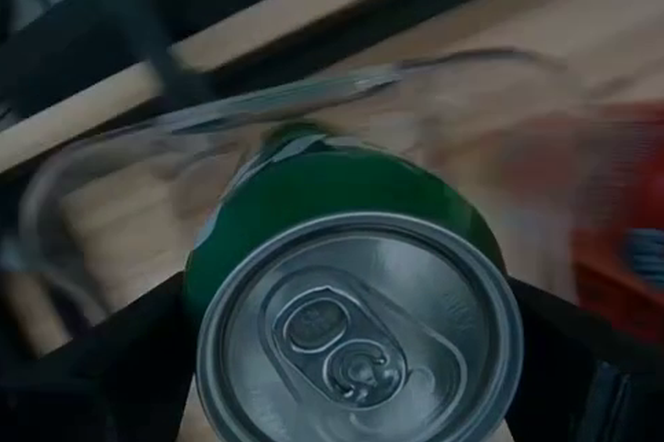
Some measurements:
Current distance from fingertips to the green can near x=351, y=301 in metres? No need to be exact. Number only.
0.04

